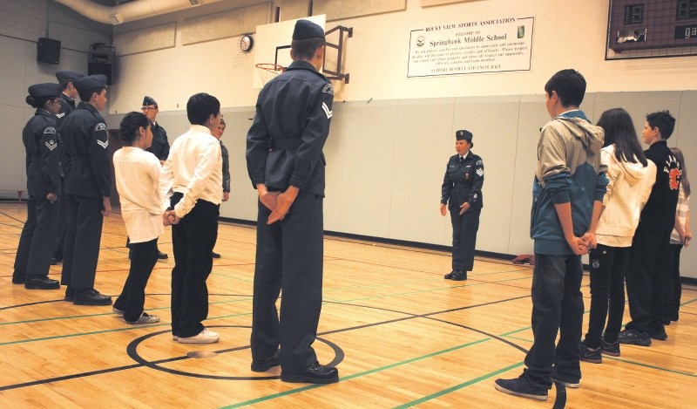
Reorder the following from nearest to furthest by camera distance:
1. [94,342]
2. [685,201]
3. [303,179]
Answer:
[303,179] < [94,342] < [685,201]

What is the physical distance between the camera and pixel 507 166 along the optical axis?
34.4 feet

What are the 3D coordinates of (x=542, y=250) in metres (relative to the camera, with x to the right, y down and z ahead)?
(1.01, 0.24, 3.11)

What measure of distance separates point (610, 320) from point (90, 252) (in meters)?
4.00

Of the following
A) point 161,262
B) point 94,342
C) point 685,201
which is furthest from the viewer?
point 161,262

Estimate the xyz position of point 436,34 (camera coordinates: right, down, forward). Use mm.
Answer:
(1698, -3262, 11484)

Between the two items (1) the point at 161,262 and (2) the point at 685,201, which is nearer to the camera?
(2) the point at 685,201

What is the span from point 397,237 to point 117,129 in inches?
401

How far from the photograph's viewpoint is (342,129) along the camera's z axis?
12.9 m

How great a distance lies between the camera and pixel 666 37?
8.73 m

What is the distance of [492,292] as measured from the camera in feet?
22.2

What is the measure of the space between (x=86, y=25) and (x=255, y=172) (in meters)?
17.2

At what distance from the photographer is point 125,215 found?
4.33m

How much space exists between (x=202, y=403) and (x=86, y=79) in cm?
339

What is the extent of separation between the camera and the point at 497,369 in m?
3.70

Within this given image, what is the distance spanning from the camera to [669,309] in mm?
5602

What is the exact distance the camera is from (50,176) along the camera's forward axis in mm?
5410

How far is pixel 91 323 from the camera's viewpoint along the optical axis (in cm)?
426

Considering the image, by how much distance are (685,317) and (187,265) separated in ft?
16.3

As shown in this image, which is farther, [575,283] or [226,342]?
[226,342]

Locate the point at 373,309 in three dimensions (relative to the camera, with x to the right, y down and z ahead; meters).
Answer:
(0.22, 0.94, 5.38)

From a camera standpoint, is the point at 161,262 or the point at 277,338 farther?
the point at 161,262

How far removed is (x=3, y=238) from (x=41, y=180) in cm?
446
